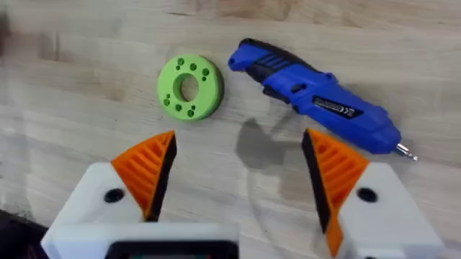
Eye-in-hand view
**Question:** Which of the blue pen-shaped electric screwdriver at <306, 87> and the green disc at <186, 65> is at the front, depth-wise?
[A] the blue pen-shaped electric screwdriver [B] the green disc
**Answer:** [A]

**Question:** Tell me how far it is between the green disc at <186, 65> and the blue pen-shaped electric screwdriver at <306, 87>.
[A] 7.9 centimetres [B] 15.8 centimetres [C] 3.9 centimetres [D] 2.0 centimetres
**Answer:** [B]

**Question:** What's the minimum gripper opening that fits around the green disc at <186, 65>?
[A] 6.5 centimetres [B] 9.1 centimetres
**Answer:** [B]

